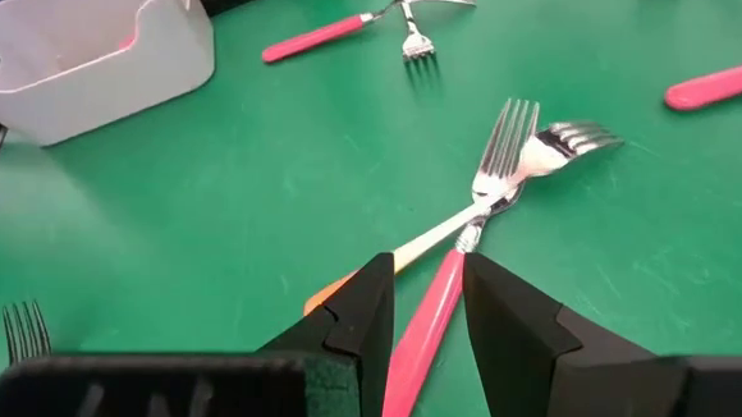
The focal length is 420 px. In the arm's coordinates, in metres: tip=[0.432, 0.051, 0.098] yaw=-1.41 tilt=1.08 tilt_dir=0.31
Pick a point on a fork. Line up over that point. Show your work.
Fork: pixel (412, 357)
Going straight down, the gripper lands at: (474, 383)
Error right in the image ≈ -0.025 m
Error up in the image ≈ 0.010 m
Image right, in the arm's axes = (cos(yaw), sin(yaw)) = (cos(-1.41), sin(-1.41)) = (0.160, -0.987)
Image up, in the arm's axes = (-sin(yaw), cos(yaw)) = (0.987, 0.160)
Move = error right × image right + error up × image up = -0.025 × (0.160, -0.987) + 0.010 × (0.987, 0.160) = (0.006, 0.026) m
Target = tip + move = (0.432, 0.051) + (0.006, 0.026) = (0.438, 0.077) m
Length of the move = √(0.006² + 0.026²) = 0.027 m
Lined up before the move (within 0.02 m)? 0.027 ≥ 0.02, so no
